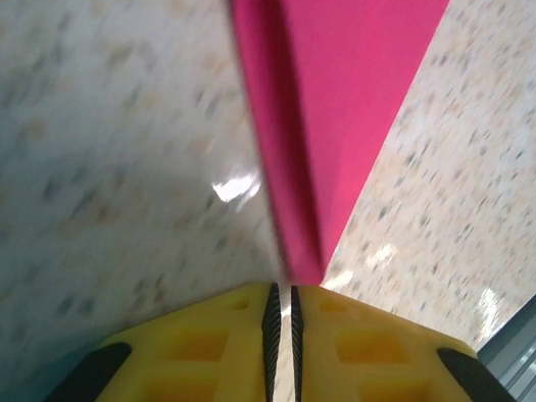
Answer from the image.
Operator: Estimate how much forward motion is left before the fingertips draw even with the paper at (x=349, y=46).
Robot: 24 mm
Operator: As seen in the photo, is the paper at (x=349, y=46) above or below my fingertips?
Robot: above
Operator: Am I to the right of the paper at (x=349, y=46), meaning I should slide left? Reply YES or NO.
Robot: NO
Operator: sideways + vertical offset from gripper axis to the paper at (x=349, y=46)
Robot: 14 mm to the right, 54 mm up
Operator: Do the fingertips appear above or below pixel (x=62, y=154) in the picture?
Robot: below
